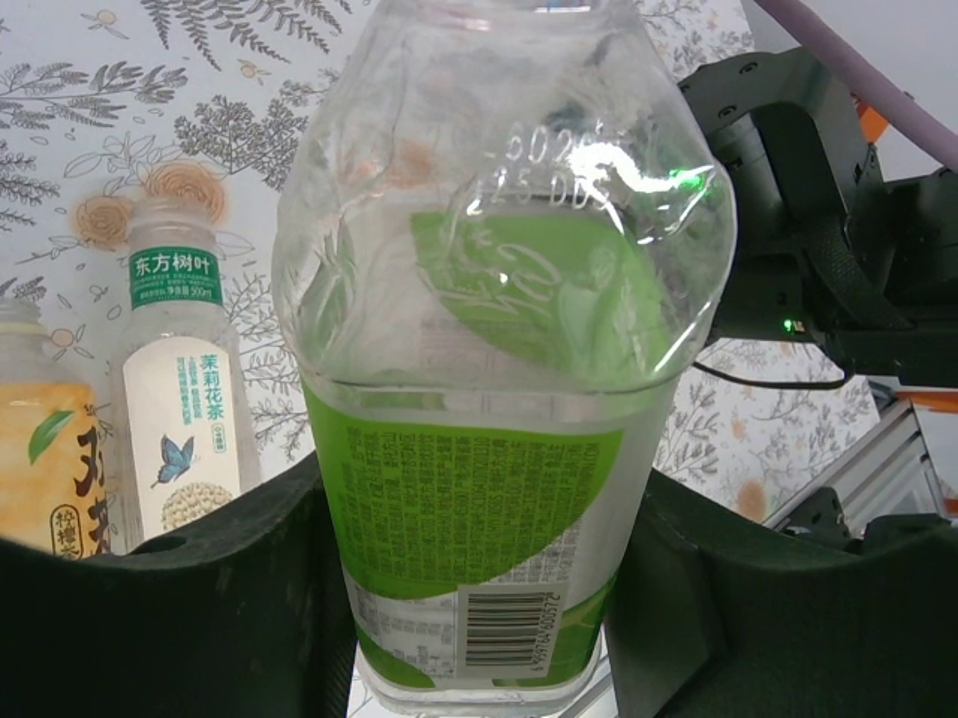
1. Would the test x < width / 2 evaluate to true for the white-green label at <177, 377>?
Yes.
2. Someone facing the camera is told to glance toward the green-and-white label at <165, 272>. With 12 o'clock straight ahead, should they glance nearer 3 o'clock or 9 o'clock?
3 o'clock.
